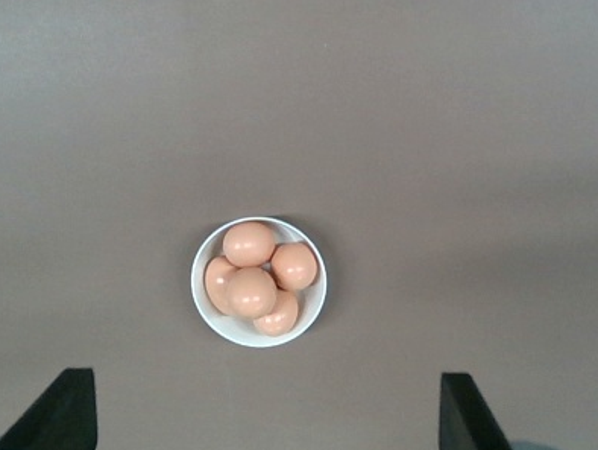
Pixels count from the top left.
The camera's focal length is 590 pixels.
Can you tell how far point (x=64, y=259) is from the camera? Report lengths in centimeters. around 57.1 cm
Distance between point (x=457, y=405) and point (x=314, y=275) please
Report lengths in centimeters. around 38.9 cm
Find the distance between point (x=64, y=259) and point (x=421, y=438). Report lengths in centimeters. around 39.3 cm
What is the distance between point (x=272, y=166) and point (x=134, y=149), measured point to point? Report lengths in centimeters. around 12.9 cm
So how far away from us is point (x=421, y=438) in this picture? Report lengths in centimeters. around 60.6 cm
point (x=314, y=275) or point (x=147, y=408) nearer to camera point (x=314, y=275)
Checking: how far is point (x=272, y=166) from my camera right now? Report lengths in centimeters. around 54.3 cm
